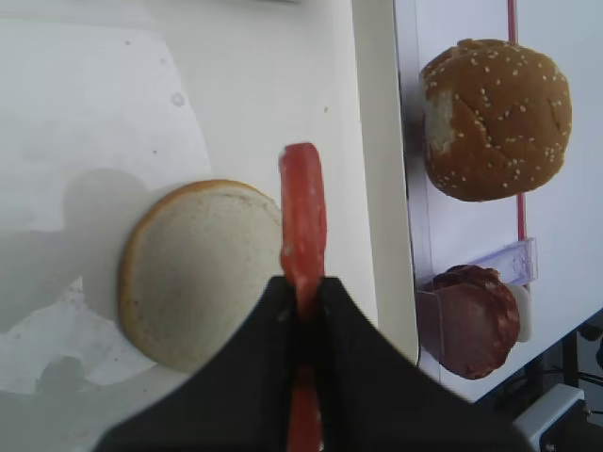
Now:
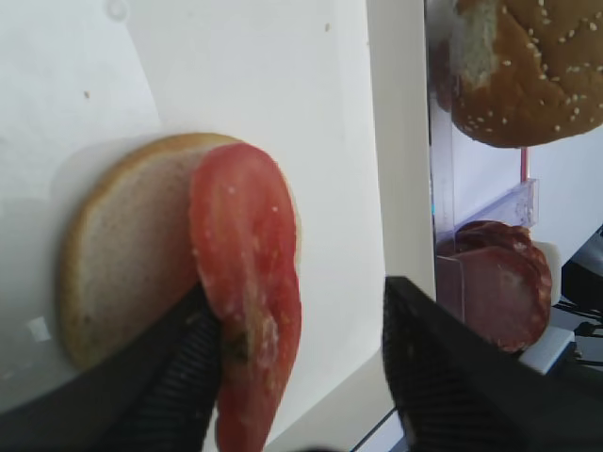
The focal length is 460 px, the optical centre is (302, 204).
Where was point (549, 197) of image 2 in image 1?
[553, 257]
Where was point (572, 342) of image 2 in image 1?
[581, 400]
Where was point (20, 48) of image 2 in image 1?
[117, 122]
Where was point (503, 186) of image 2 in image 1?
[500, 242]
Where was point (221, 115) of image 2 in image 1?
[242, 168]
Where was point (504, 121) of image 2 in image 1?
[463, 179]
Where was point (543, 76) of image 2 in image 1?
[488, 145]
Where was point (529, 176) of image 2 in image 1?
[528, 236]
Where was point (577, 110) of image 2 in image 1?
[518, 171]
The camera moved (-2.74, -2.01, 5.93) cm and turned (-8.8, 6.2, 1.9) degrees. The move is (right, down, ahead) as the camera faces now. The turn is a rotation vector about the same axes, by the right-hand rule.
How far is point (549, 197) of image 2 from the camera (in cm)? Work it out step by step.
Match in image 1: (553, 257)
Lens distortion: small
With the camera's turn undone = (553, 257) rotated by (8.8, -6.2, -1.9) degrees = (491, 178)
Shift in x = 491 - 549 = -58 px
Pixels from centre = 491 - 302 = 189 px
Depth = (focal length × move right - pixels from centre × move ahead) / shift = (460 × (-2.74) - 189 × 5.93) / (-58) = (-1260.4 - 1120.77) / (-58) = -2381.17 / (-58) = 41.1 cm
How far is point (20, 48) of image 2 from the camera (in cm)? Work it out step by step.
Match in image 1: (117, 122)
Lens distortion: small
With the camera's turn undone = (117, 122) rotated by (8.8, -6.2, -1.9) degrees = (43, 48)
Shift in x = 43 - 20 = 23 px
Pixels from centre = 43 - 302 = -259 px
Depth = (focal length × move right - pixels from centre × move ahead) / shift = (460 × (-2.74) - (-259) × 5.93) / 23 = (-1260.4 - (-1535.87)) / 23 = 275.47 / 23 = 12.0 cm
